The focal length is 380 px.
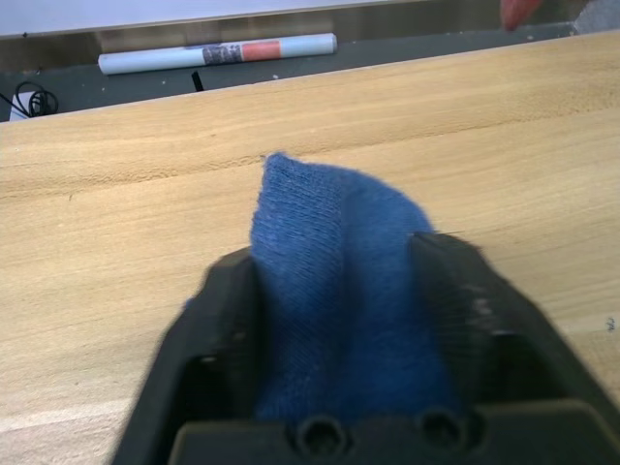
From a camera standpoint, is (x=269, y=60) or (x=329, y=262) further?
(x=269, y=60)

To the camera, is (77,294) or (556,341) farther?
(77,294)

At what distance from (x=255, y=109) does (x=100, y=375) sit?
10.9cm

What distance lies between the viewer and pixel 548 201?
13.5 cm

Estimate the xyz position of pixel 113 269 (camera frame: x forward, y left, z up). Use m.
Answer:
(0.126, 0.067, -0.013)

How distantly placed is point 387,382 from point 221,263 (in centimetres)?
4.7

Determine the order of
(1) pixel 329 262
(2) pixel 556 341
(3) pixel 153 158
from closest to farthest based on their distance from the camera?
(2) pixel 556 341 < (1) pixel 329 262 < (3) pixel 153 158

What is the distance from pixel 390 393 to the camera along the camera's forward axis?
3.37 inches

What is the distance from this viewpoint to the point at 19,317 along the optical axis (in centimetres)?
11.6

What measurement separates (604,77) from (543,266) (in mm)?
93

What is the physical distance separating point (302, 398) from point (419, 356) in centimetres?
2.9

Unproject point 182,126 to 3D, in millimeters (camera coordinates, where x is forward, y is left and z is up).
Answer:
(153, 53, 42)

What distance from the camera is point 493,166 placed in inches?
5.61

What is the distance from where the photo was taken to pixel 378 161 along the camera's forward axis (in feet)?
0.48

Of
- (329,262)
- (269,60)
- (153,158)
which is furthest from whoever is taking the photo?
(269,60)

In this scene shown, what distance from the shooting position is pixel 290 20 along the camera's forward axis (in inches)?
34.52

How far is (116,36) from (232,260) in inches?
39.44

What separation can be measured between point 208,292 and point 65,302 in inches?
2.92

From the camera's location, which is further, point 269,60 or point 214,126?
point 269,60

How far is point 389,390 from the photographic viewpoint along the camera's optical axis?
0.09 m

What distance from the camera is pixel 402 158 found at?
0.15 metres

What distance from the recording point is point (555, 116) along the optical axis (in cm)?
15.1

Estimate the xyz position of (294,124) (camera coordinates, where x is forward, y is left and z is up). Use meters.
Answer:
(0.152, 0.008, 0.042)
